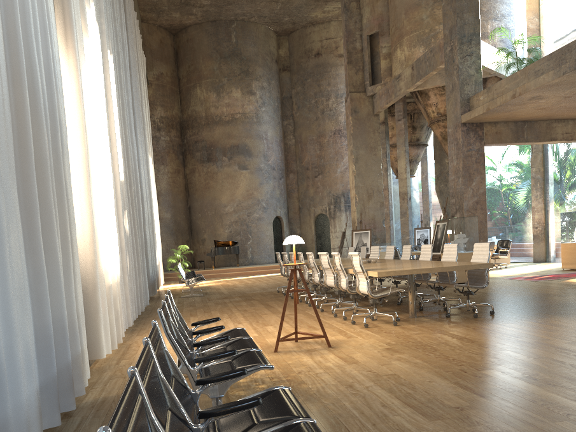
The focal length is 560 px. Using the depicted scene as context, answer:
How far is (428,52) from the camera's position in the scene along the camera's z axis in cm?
1651

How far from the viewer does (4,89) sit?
3.44 metres

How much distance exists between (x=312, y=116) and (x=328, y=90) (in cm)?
140

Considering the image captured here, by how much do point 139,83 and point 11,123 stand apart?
1416cm

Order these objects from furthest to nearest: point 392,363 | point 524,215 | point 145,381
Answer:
point 524,215
point 392,363
point 145,381

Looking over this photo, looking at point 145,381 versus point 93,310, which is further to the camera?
point 93,310

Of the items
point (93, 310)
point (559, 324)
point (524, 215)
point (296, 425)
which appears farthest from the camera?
point (524, 215)

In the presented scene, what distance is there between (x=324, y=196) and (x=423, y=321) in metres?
20.3

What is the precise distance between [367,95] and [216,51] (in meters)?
9.05

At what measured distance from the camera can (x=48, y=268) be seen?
3936mm

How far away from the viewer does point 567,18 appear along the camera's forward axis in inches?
964

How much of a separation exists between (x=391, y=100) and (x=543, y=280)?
29.3 ft

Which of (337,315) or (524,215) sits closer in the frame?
(337,315)

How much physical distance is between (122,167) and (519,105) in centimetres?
853

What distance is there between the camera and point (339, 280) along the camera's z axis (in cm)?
875

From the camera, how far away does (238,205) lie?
26.5 metres

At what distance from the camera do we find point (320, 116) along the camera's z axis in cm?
2795

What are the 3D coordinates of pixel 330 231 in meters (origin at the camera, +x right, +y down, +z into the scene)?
(2.09, 0.77, 27.61)

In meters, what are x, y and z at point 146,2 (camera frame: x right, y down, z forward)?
(-5.85, -8.75, 24.56)

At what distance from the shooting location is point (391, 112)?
74.4 ft

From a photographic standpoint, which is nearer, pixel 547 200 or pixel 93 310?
pixel 93 310

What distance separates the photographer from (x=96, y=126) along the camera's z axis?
6.72m

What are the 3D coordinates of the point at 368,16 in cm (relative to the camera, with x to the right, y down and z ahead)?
(285, -694, 2091)
